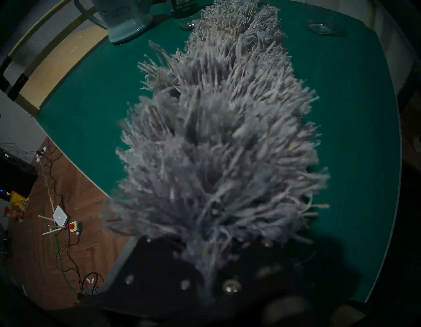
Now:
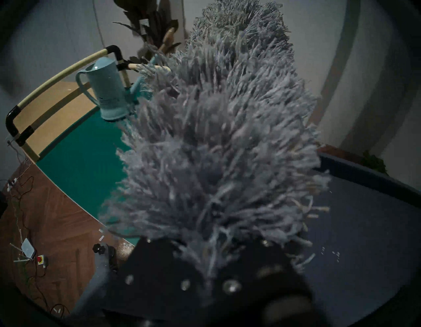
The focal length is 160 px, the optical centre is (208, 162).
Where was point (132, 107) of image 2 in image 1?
[151, 19]
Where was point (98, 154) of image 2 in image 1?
[102, 84]
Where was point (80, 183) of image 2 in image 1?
[76, 128]
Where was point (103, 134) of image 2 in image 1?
[111, 59]
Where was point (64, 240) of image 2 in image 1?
[98, 202]
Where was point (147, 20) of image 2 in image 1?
out of view
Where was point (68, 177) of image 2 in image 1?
[64, 123]
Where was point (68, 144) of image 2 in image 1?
[69, 84]
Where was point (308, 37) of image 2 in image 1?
out of view
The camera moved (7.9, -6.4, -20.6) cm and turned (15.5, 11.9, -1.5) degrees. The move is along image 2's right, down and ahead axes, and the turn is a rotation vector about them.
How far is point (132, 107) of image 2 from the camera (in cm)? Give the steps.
In image 1: (151, 19)
Lens distortion: too large to triangulate
Depth by eye ≈ 63.6 cm
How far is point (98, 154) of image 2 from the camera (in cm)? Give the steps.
In image 1: (102, 84)
Lens distortion: too large to triangulate
Depth by eye ≈ 49.8 cm
